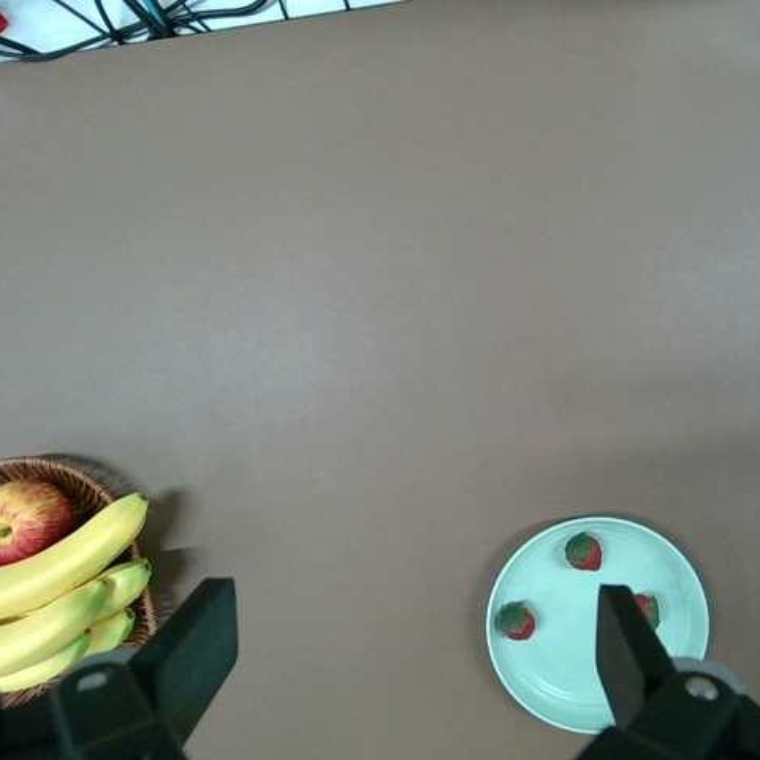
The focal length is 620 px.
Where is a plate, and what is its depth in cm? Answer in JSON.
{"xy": [548, 672], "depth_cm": 57.2}
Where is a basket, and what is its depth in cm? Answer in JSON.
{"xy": [87, 482], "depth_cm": 54.7}
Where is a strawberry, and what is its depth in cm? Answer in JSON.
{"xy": [583, 553], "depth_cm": 54.8}
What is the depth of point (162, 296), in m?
0.576
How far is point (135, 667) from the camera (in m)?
0.114
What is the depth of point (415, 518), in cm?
57.5
